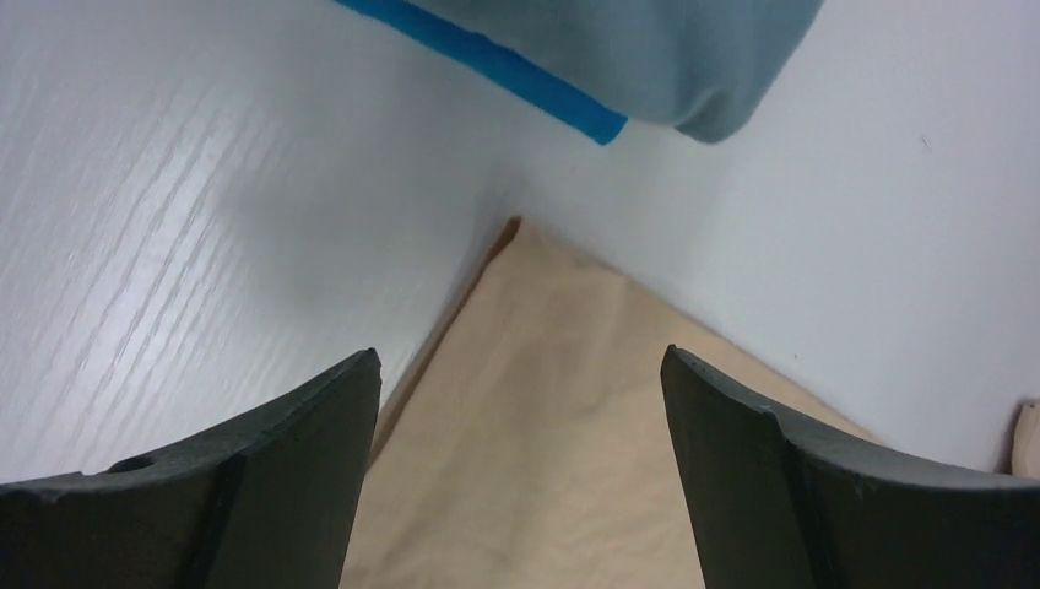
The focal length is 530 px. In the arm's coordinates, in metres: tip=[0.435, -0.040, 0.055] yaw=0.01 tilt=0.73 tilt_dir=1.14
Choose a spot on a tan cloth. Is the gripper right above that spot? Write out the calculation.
Tan cloth: at (521, 493)
Where the gripper would land: (481, 324)
Gap right in the picture ≈ 0.016 m
Gap up in the picture ≈ -0.073 m
Picture right, in the arm's axes = (cos(yaw), sin(yaw)) = (cos(0.01), sin(0.01)) = (1.000, 0.010)
Picture up, in the arm's axes = (-sin(yaw), cos(yaw)) = (-0.010, 1.000)
Move = gap right * picture right + gap up * picture up = 0.016 * (1.000, 0.010) + (-0.073) * (-0.010, 1.000) = (0.017, -0.073) m
Goal = tip + move = (0.435, -0.040) + (0.017, -0.073) = (0.452, -0.113) m
Length of the move = sqrt(0.017^2 + (-0.073)^2) = 0.075 m
Lined up (within 0.02 m)? 0.075 >= 0.02, so no
